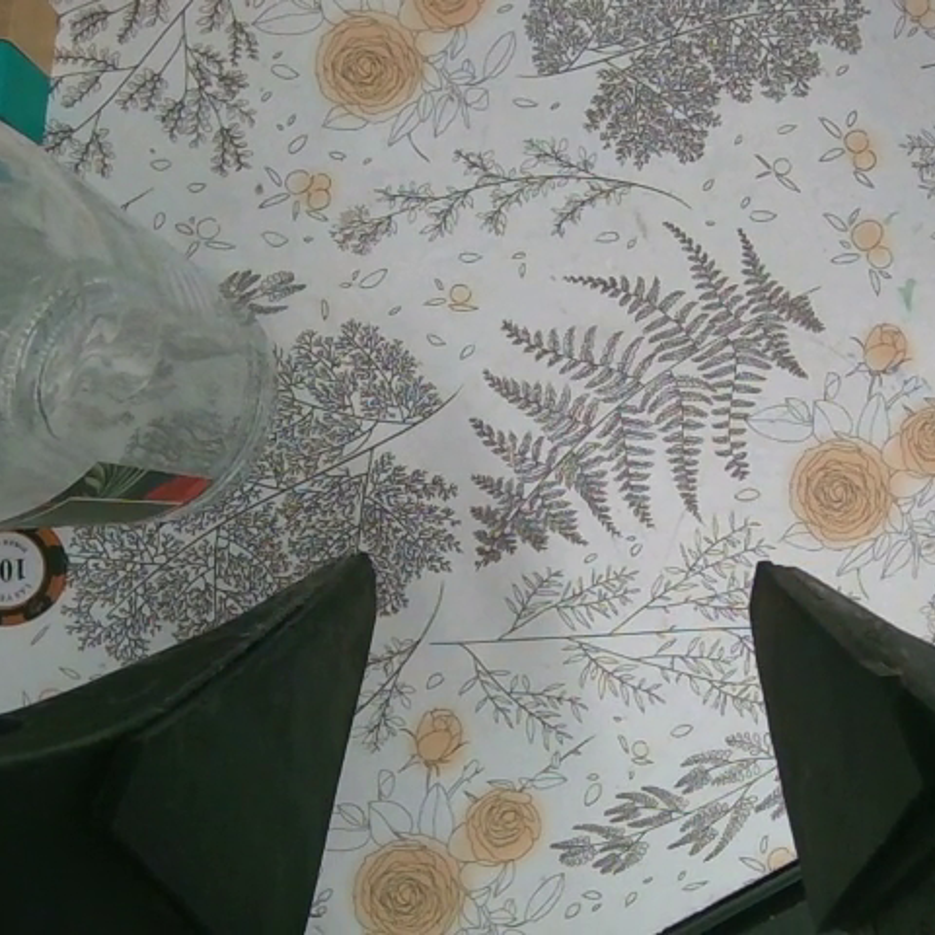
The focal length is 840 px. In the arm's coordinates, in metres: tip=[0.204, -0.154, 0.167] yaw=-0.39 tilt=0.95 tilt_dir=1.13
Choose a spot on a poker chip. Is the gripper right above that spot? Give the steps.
Poker chip: pixel (8, 565)
Where the gripper would land: (535, 559)
Error right in the picture ≈ -0.185 m
Error up in the picture ≈ -0.002 m
Picture right, in the arm's axes = (cos(yaw), sin(yaw)) = (cos(-0.39), sin(-0.39)) = (0.925, -0.380)
Picture up, in the arm's axes = (-sin(yaw), cos(yaw)) = (0.380, 0.925)
Move = error right * picture right + error up * picture up = -0.185 * (0.925, -0.380) + (-0.002) * (0.380, 0.925) = (-0.172, 0.068) m
Goal = tip + move = (0.204, -0.154) + (-0.172, 0.068) = (0.032, -0.086) m
Length of the move = sqrt((-0.172)^2 + 0.068^2) = 0.185 m
Lined up (within 0.02 m)? 0.185 >= 0.02, so no
